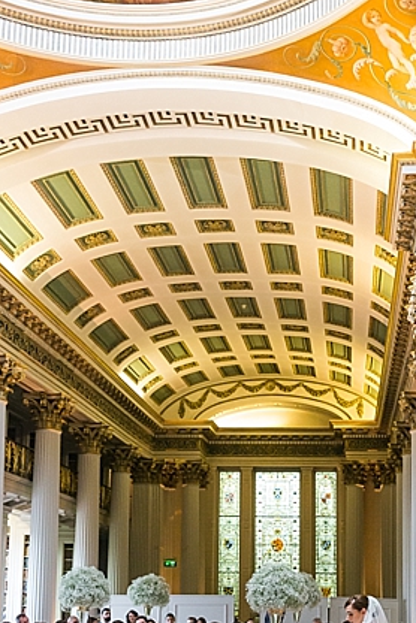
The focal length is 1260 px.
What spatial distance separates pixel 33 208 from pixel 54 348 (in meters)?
4.51

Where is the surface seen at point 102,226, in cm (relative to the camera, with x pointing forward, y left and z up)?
(2173, 182, 147)

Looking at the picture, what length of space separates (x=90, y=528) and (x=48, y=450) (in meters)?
4.11

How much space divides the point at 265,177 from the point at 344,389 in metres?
17.9

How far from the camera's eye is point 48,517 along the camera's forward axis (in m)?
24.0

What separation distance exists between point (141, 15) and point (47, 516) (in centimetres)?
1207

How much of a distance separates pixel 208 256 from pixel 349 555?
596 inches

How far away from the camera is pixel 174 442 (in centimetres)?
3679

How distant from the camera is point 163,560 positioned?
36524mm

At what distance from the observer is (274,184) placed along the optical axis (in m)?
19.7

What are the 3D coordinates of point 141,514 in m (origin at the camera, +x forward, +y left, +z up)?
(36.57, 1.92, -5.84)

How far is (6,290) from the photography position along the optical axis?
19.6 meters

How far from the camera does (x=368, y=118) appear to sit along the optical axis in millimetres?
14451

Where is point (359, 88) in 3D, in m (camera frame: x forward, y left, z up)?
(14.44, -1.74, 2.55)

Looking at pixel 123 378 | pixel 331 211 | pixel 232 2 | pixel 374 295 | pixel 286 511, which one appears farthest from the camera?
pixel 286 511

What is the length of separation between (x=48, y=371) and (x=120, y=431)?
24.4 ft

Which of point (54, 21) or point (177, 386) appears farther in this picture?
point (177, 386)

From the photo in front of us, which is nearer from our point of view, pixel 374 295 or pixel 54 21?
pixel 54 21

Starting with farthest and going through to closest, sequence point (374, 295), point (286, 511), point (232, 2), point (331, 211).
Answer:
1. point (286, 511)
2. point (374, 295)
3. point (331, 211)
4. point (232, 2)

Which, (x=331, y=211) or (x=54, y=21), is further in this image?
(x=331, y=211)

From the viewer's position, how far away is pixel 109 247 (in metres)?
23.0

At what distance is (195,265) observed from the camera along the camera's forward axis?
25.1 m

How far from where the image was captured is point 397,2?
13166 millimetres
